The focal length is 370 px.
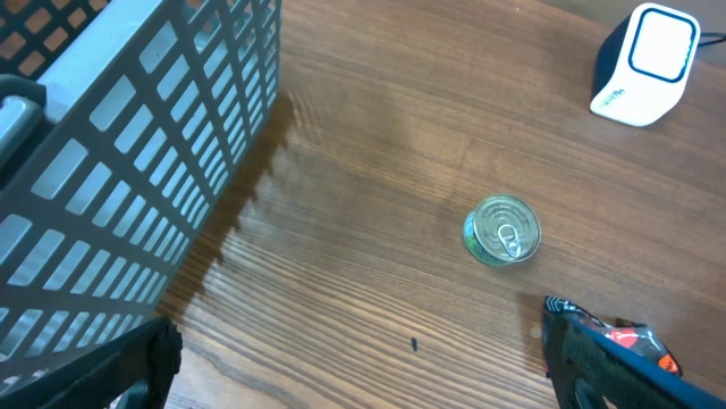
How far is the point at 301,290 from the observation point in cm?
37.5

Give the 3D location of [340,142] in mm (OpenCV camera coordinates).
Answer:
(-27, -75, 439)

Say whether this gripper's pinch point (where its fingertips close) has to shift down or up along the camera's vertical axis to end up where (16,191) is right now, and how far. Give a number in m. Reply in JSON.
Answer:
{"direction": "up", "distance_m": 0.039}

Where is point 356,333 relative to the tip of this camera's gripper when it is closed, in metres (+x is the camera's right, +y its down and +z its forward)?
(-0.006, 0.094, 0.272)

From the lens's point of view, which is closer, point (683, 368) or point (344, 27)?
point (683, 368)

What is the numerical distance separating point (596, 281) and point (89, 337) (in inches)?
18.80

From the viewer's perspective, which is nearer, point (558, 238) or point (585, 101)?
point (558, 238)

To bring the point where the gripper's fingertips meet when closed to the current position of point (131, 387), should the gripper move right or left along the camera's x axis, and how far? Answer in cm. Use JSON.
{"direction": "left", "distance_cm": 5.0}

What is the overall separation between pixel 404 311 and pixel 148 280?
236 millimetres

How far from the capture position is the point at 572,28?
0.549 meters

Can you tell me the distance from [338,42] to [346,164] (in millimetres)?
181

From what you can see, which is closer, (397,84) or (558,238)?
(558,238)

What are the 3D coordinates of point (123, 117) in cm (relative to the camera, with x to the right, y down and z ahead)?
(-11.5, -4.2, 17.4)

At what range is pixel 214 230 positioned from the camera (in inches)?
15.21

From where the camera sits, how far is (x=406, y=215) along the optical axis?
41.6 centimetres

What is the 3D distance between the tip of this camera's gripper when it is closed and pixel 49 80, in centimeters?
13.1

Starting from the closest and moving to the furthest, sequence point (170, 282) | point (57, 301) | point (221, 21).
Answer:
point (57, 301) → point (221, 21) → point (170, 282)

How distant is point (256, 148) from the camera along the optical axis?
1.391 feet

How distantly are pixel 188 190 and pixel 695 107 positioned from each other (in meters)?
0.670

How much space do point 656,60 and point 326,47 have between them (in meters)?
0.411

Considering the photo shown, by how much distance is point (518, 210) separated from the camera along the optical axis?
397 mm

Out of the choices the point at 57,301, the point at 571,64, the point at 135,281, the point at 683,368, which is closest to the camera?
the point at 57,301

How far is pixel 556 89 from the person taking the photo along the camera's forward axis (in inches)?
19.91

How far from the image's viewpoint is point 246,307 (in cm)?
36.4

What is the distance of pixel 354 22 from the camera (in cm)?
50.7

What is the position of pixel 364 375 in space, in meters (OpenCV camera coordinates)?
(0.001, 0.164, 0.355)

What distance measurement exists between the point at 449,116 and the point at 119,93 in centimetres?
38.1
